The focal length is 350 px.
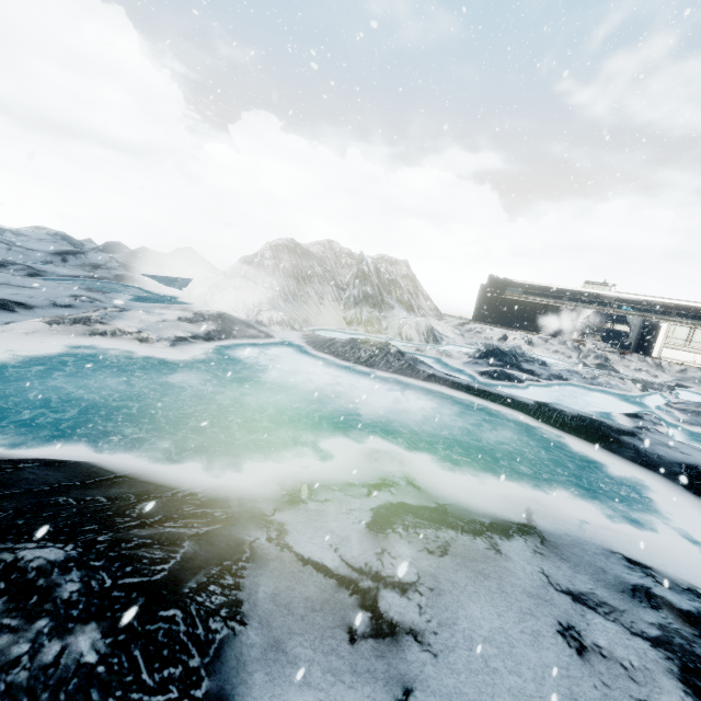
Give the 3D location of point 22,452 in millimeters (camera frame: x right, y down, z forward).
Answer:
(-4914, 1534, 5250)

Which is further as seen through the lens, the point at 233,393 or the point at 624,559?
the point at 233,393

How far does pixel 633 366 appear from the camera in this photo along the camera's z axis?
2386 centimetres

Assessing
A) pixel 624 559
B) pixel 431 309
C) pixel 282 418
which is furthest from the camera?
pixel 431 309

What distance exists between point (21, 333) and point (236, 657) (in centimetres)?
1201

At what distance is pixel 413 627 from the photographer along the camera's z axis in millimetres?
3244

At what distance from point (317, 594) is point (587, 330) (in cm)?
3939

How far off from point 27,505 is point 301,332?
15.1 meters

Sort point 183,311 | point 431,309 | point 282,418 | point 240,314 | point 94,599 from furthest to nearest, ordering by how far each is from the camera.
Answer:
point 431,309 > point 240,314 > point 183,311 > point 282,418 > point 94,599

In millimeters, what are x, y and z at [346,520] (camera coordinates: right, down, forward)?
(-49, 2187, 4500)

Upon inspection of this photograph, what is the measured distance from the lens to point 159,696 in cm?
230

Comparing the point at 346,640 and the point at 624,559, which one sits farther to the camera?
the point at 624,559

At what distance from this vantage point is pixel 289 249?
23438 millimetres

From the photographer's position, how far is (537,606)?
358cm

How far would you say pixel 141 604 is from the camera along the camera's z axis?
262 centimetres

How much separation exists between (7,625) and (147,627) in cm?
81

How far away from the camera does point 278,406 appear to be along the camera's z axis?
355 inches

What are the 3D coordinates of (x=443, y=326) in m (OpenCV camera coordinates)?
(7.41, -1.88, 28.05)

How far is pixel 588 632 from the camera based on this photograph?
3.35 meters

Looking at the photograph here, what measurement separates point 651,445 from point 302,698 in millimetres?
10452

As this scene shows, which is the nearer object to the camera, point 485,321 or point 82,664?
point 82,664

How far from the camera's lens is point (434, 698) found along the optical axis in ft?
8.96

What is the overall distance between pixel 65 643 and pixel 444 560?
11.1 ft
